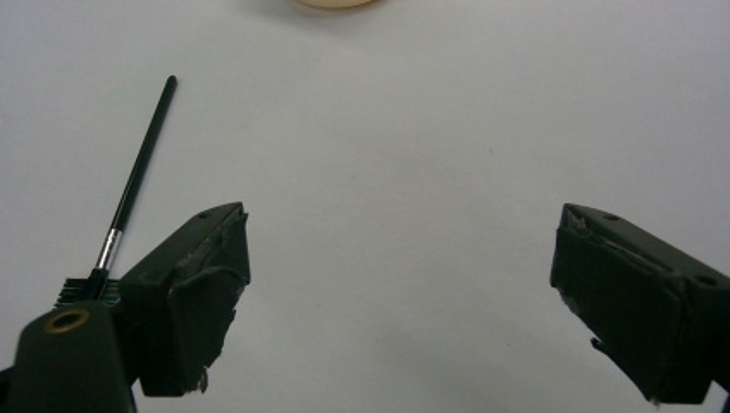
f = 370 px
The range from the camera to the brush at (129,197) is 19.9 centimeters.
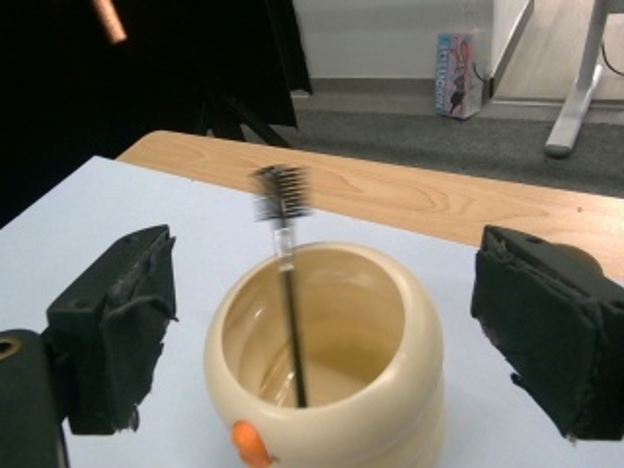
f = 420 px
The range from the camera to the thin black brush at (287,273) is 21.0 centimeters.
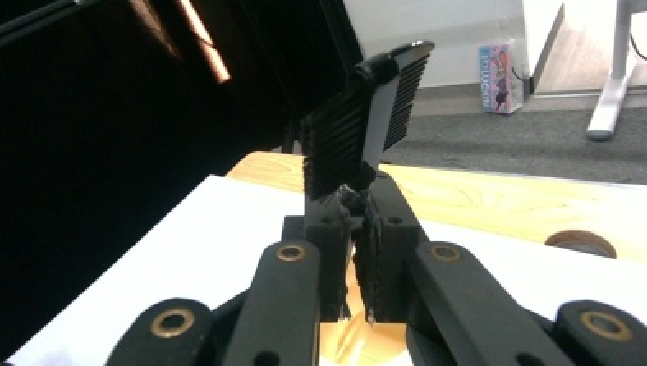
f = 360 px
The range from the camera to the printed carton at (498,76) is 133.2 centimeters.
